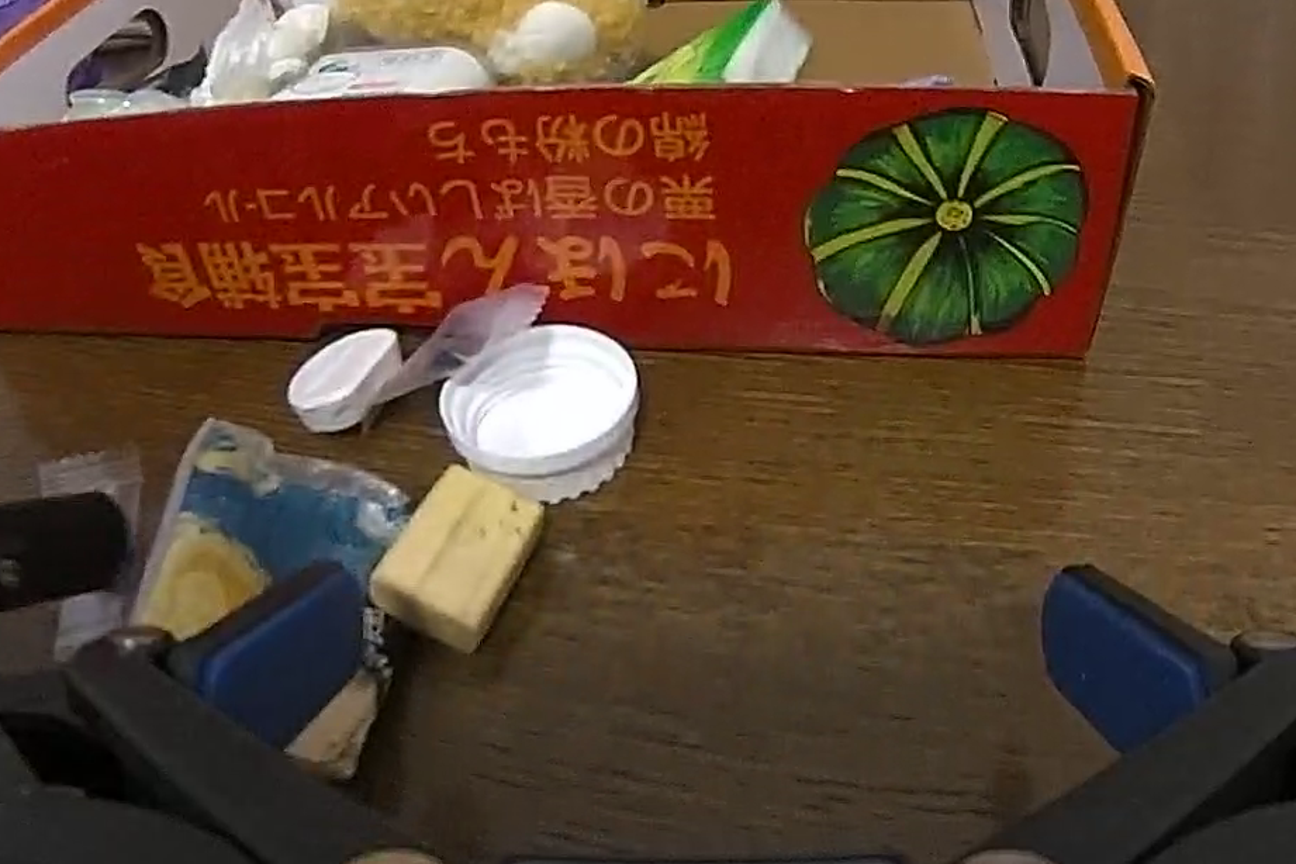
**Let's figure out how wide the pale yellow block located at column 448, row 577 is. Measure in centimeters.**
2.2 cm.

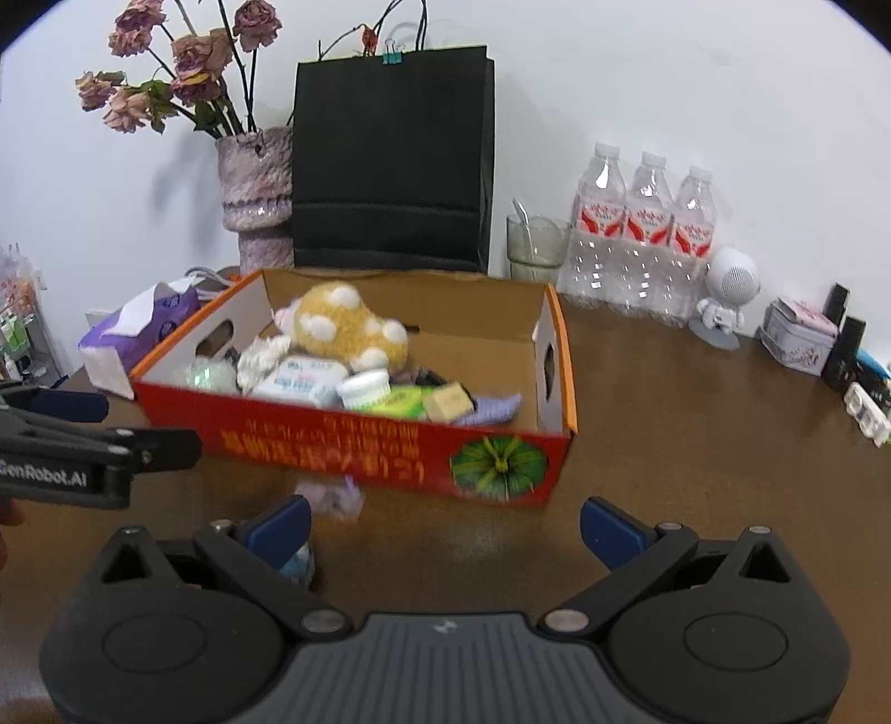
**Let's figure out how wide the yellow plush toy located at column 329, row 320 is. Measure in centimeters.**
5.3 cm.

